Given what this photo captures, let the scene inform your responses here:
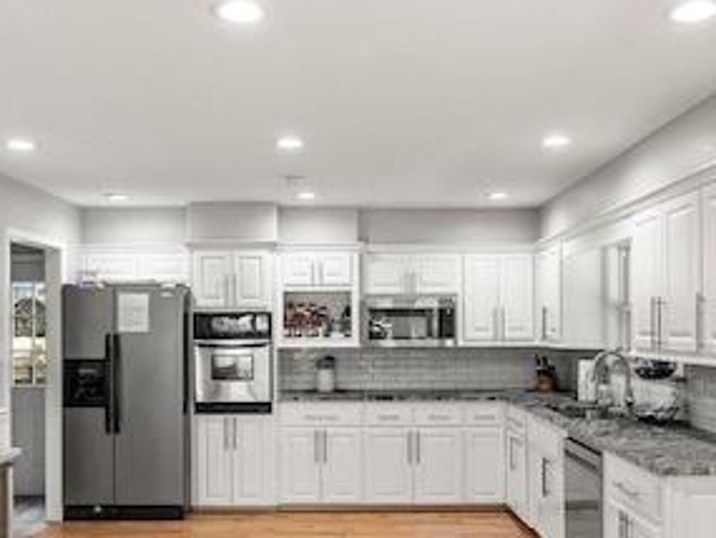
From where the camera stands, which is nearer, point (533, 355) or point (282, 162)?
point (282, 162)

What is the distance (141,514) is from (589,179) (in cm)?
420

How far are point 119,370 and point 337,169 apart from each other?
2445mm

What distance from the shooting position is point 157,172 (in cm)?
515

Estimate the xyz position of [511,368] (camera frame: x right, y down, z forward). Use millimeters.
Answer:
(1381, 906, 6874)

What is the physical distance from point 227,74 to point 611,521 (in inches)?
106

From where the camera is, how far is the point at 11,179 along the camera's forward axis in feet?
17.5

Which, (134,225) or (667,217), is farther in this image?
(134,225)

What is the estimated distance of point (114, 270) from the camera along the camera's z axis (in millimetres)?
6584

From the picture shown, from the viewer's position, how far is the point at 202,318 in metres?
6.35

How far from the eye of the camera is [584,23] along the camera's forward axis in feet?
8.69

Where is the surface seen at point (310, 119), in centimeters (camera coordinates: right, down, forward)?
(-24, -73, 386)

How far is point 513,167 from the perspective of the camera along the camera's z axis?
5.02 m

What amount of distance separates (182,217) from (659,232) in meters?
4.13

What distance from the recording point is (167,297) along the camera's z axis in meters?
6.13

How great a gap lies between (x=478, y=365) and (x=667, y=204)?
10.7 feet

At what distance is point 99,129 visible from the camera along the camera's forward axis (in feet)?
13.3

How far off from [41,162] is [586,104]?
3.26 meters

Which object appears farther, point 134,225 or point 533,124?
point 134,225

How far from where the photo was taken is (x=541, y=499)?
5114mm

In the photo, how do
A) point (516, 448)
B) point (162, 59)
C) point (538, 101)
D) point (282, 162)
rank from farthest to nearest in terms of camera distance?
point (516, 448) → point (282, 162) → point (538, 101) → point (162, 59)

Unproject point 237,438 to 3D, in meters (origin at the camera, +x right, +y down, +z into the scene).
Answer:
(-0.99, 1.40, 6.19)

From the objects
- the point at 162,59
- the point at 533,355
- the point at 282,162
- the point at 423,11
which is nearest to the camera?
the point at 423,11
